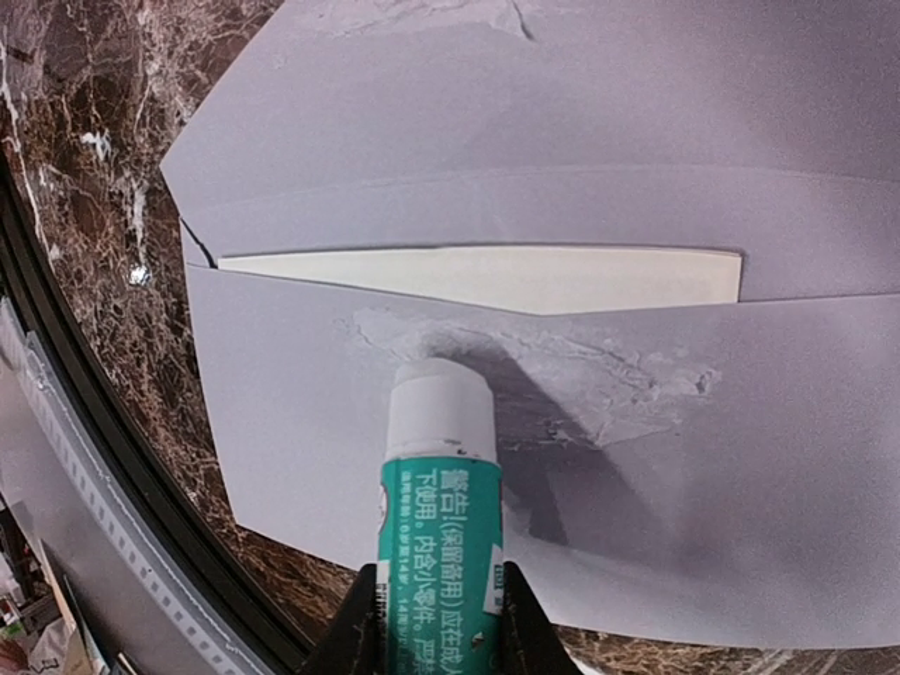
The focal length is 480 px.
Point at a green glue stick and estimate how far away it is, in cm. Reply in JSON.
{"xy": [442, 535], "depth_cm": 7.4}
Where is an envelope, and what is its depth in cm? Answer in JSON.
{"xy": [701, 457], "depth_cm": 8.7}
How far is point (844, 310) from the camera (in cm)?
6.7
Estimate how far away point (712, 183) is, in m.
0.073
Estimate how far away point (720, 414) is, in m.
0.083
